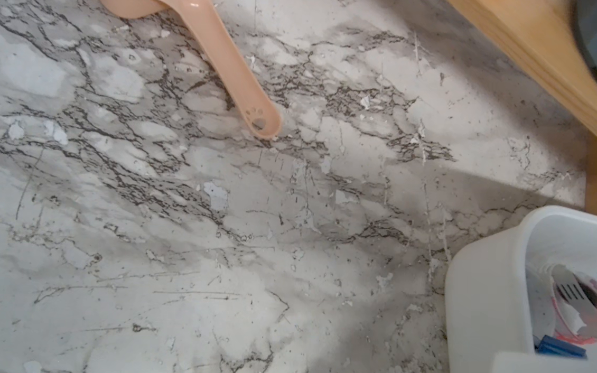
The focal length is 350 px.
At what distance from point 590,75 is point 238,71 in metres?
0.248

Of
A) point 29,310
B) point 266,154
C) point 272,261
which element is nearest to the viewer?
point 29,310

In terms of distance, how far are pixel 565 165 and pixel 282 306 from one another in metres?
0.333

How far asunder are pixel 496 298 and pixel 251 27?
8.86 inches

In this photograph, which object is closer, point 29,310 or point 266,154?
point 29,310

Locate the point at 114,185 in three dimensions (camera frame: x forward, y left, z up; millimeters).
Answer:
(182, 99, 0)

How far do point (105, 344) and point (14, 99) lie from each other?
127 millimetres

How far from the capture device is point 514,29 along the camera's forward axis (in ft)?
0.839

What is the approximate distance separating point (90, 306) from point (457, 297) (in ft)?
0.731

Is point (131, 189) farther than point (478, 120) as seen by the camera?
No

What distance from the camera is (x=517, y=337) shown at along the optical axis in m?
0.196

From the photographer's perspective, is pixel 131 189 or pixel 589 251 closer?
pixel 131 189

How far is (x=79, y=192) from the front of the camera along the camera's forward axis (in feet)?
0.566

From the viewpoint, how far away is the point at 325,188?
0.804 feet

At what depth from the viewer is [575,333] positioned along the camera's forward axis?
282mm

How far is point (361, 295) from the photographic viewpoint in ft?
0.757

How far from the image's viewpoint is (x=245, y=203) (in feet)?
0.702

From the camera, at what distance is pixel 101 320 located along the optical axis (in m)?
0.158

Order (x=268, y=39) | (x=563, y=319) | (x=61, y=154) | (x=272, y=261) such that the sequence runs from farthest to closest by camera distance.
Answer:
(x=563, y=319) → (x=268, y=39) → (x=272, y=261) → (x=61, y=154)

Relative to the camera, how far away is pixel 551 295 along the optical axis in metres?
0.288

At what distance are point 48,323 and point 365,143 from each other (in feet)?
0.738

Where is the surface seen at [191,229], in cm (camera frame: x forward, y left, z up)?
(19.4, 6.1, -2.3)

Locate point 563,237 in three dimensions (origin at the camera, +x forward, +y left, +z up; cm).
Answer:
(26.7, -18.0, -3.5)
